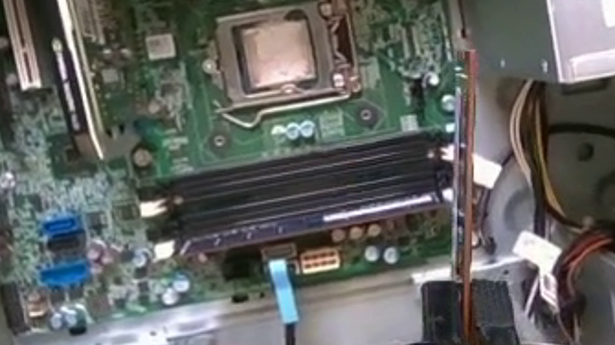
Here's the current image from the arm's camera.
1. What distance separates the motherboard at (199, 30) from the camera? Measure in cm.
36.3 centimeters
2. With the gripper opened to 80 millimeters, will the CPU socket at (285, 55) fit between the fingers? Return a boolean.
True
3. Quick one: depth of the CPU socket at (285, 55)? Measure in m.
0.363 meters
